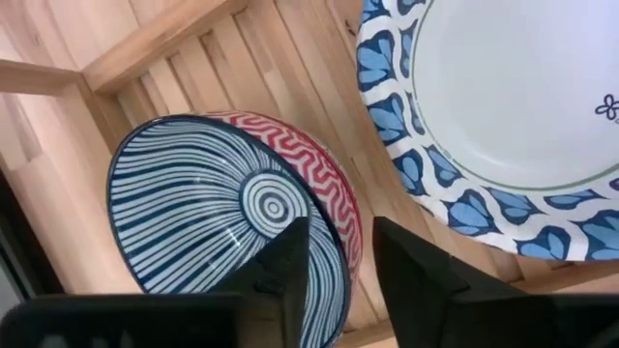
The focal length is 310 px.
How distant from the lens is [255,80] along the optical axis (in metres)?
0.189

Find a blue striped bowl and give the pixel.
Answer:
(202, 202)

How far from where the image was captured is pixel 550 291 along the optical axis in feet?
0.533

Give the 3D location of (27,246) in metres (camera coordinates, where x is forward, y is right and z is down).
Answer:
(0.263, -0.242, 0.059)

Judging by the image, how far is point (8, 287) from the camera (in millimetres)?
249

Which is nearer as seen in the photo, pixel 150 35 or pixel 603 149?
pixel 603 149

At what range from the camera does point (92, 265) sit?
260 mm

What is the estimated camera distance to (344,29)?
16.9 cm

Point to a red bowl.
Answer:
(324, 165)

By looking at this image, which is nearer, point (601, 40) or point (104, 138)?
point (601, 40)

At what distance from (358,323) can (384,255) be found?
5.21 inches

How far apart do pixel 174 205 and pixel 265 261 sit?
10.1 cm

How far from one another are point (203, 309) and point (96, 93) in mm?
235

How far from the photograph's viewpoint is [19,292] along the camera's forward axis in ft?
0.813

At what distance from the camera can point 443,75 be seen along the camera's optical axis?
0.158 m

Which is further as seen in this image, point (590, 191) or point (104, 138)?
point (104, 138)

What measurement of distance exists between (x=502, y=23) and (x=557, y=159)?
71mm

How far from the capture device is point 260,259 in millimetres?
73

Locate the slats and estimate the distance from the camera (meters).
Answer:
(242,58), 0.188 meters

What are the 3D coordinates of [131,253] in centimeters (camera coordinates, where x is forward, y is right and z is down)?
(14.8, -8.6, 3.6)
